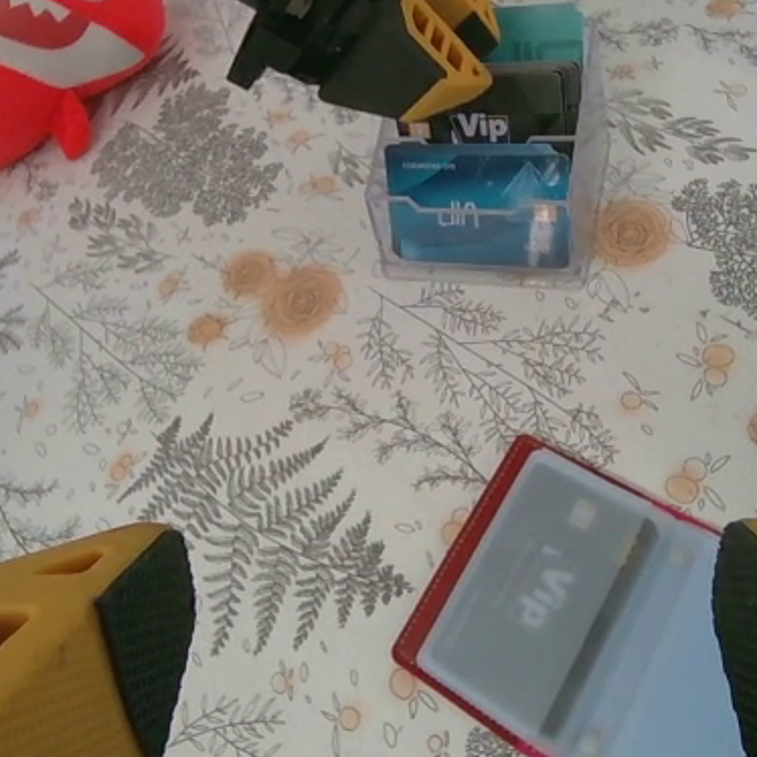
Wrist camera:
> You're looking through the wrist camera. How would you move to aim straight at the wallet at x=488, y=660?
Right by 14 mm, then down by 190 mm
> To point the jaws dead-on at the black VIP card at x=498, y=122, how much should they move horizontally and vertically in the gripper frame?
Right by 24 mm, then down by 36 mm
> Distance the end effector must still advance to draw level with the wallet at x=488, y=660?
Around 133 mm
